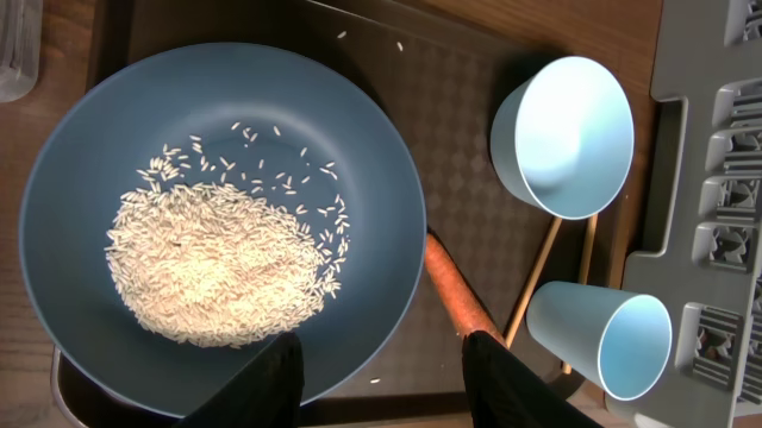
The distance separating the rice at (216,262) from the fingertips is 17 cm.
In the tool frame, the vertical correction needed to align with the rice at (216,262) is 6 cm down.
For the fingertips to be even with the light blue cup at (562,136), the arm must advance 26 cm.
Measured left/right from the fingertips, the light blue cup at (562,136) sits 15 cm to the right.
